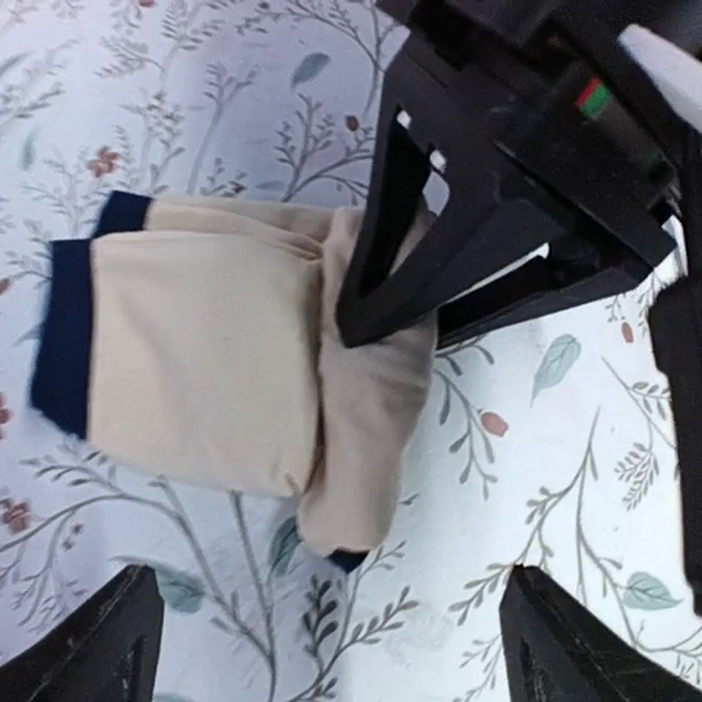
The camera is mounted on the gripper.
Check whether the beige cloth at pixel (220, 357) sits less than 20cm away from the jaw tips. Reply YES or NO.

YES

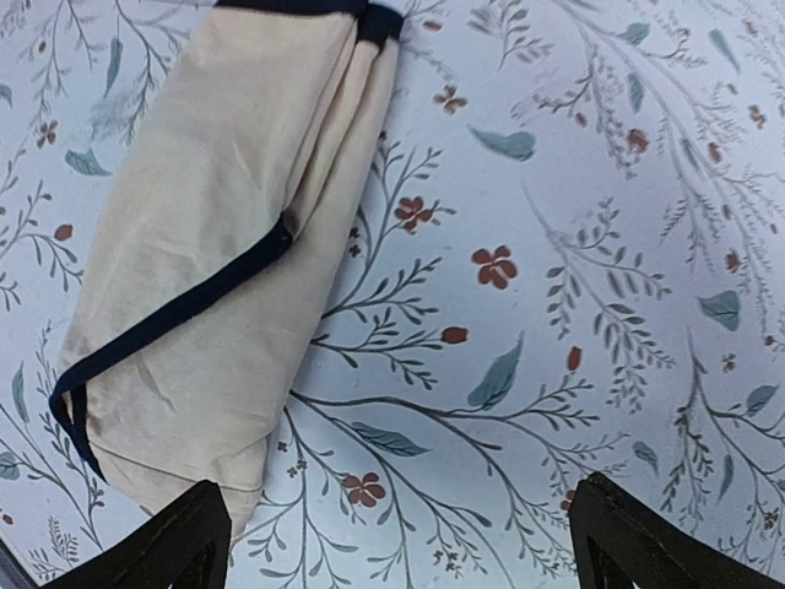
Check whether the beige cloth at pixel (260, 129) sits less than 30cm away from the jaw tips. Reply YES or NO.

YES

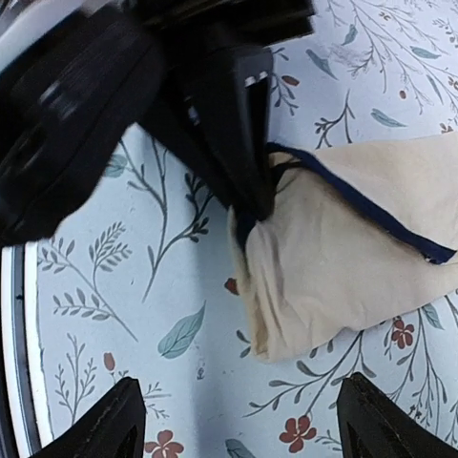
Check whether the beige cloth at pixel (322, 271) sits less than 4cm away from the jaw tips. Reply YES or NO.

NO

